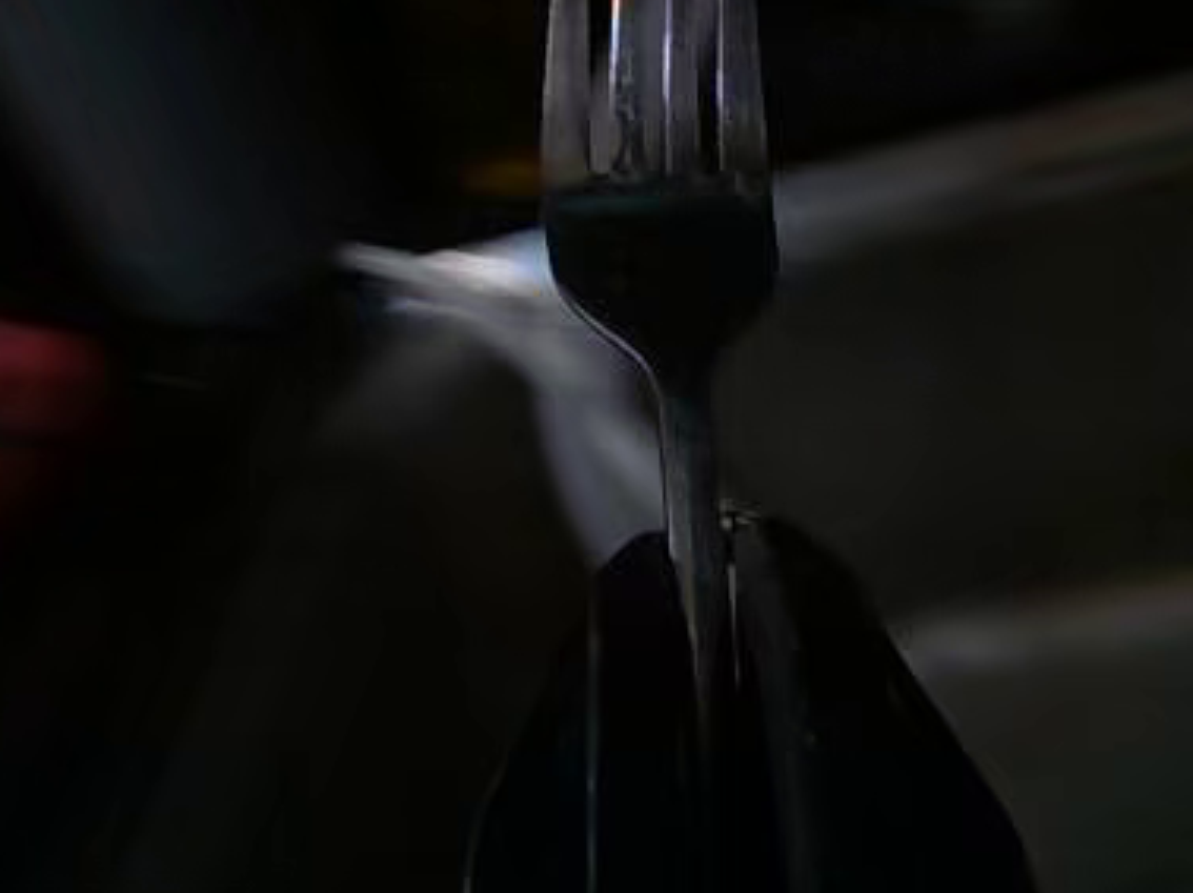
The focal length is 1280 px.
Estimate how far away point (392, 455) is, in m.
0.417
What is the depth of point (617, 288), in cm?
12.2
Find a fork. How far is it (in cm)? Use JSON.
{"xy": [661, 238], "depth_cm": 12.2}
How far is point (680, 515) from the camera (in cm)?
10.2
